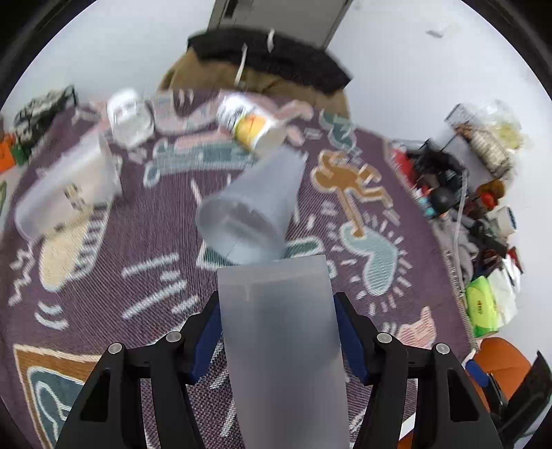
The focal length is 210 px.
How far would I have to move to get from the spot at <139, 269> to the spot at <356, 292> in a straight line? Measure in centimetres.
25.0 cm

How far would I have to move to get from the spot at <271, 176> to the spot at <406, 334> in a straight line? Measure in centimetres.
27.0 cm

How far would I have to move to get from the spot at <350, 150> to the spot at <310, 284> in a straight line? Measure in centimetres.
40.7 cm

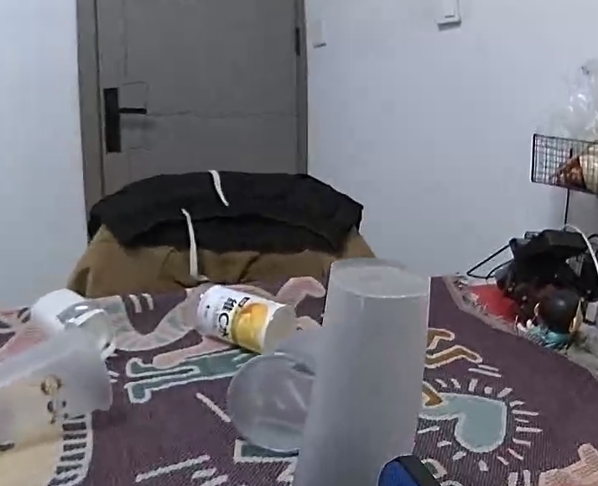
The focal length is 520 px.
How far would I have to move to get from the spot at <469, 474> to the spot at <7, 64> in a straight line? Measure in centimetres.
179.3 cm

How far would I have to move to get from the spot at <219, 81> to the spot at <288, 2> in a straight line? Measure in centimetres.
46.1 cm

How far would I have to move to get from the spot at <92, 472> to the spot at <499, 206> in a straight line? Measure in centimetres.
114.1 cm

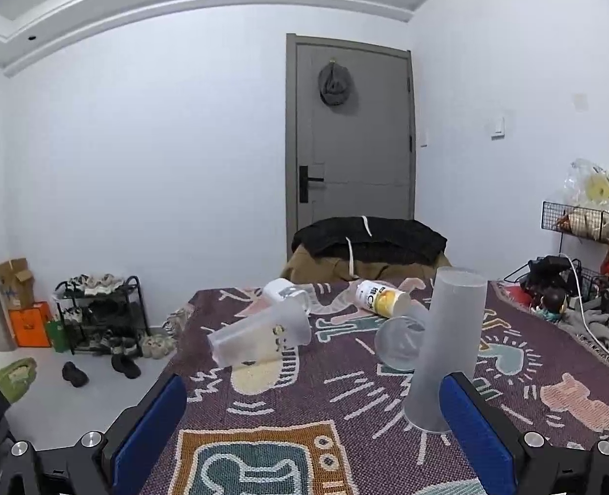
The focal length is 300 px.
How far would I have to move to get from the spot at <77, 190> to the spot at <482, 173> in a straight line? Measure in centimetres.
245.9 cm

How far would I have to move to get from the spot at <222, 53> to the spot at <396, 321> in a straight line? Measure in centimetres.
197.6 cm

How far would I have to move to get from the spot at <196, 476> to the spot at <114, 240> in a straight line? Measure in centimetres.
194.0 cm

